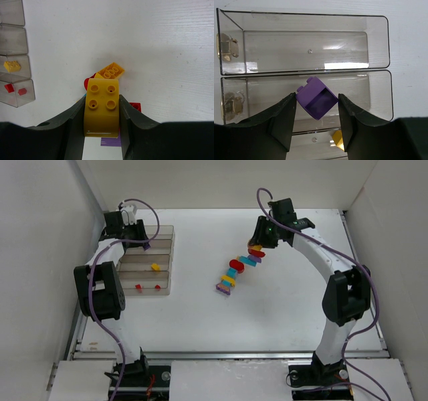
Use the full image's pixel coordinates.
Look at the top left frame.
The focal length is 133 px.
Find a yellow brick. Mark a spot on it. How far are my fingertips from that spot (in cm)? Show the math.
Where the fingertips would meet: pixel (102, 98), depth: about 14.9 cm
Yellow brick: pixel (102, 106), depth: about 12.1 cm
Ahead = object depth - fingertip depth = 12.1 - 14.9 = -2.8 cm
Right of the fingertips: about 0.0 cm
Down from the fingertips: about 0.4 cm
Straight-line distance = sqrt(ahead^2 + right^2 + down^2) = sqrt((-2.8)^2 + 0.0^2 + 0.4^2) = 2.8 cm
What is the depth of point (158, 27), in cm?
23.5
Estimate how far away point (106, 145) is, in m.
0.172
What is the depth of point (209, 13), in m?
0.201
